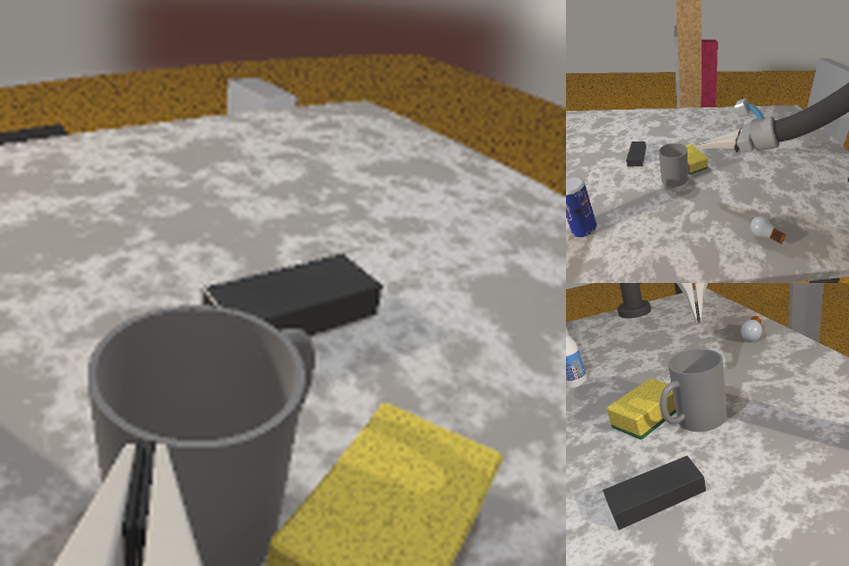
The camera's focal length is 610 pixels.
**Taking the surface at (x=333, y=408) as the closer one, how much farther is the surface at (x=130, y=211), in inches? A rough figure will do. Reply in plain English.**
It's 7 inches deeper.

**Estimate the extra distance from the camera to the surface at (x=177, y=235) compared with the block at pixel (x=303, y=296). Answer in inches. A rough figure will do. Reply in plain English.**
The surface at (x=177, y=235) is farther by 4 inches.

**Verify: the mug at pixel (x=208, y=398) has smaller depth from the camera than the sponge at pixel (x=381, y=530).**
No

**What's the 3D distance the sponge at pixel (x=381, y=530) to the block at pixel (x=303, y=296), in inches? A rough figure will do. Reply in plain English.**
Close to 7 inches.

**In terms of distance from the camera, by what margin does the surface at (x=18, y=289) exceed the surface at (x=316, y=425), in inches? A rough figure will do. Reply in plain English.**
The surface at (x=18, y=289) is farther by 3 inches.

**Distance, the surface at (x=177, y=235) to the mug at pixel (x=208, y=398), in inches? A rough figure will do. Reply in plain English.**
About 10 inches, straight-line.

